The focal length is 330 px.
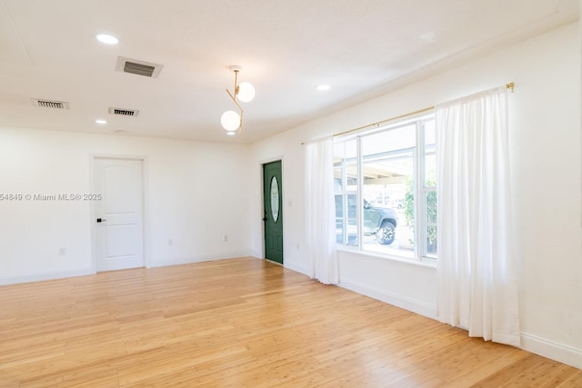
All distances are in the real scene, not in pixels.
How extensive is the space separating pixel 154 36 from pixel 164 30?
0.14m

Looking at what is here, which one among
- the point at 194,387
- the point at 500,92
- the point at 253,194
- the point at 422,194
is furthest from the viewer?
the point at 253,194

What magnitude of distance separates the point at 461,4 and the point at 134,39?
2.45 m

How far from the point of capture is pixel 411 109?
3749 mm

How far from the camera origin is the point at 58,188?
221 inches

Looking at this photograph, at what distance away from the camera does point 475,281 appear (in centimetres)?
302

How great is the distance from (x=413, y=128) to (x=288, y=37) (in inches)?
80.0

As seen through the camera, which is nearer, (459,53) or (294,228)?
(459,53)

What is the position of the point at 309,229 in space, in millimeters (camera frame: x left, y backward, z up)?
(-292, -5269, -578)

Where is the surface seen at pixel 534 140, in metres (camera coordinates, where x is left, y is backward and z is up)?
(-2.02, -2.74, 0.45)

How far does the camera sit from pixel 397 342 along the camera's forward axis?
297 centimetres

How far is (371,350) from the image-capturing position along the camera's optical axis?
9.21ft

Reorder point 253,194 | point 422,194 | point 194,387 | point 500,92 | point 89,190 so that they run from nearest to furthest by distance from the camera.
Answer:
point 194,387, point 500,92, point 422,194, point 89,190, point 253,194

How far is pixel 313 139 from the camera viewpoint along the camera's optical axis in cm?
528

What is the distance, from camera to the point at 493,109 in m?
2.94

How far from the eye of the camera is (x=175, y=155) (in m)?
6.68

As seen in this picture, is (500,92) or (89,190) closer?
(500,92)

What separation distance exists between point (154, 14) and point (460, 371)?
3429mm

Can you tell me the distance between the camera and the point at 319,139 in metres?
5.06

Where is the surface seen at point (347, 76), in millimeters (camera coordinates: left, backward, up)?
(-606, -3511, 1258)

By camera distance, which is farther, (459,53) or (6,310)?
(6,310)

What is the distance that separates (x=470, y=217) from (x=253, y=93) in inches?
91.6

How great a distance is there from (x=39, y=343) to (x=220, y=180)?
4.58 metres
